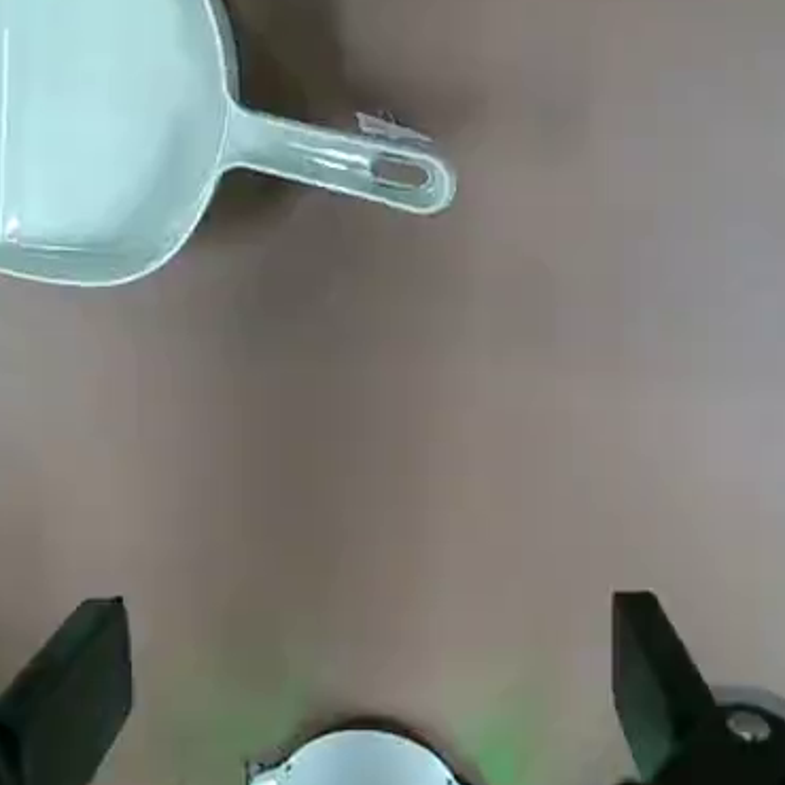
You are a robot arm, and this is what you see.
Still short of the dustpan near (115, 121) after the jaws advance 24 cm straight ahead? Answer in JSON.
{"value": true}
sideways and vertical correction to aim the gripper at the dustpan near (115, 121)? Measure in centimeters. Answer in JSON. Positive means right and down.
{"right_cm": -17.9, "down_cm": -12.9}
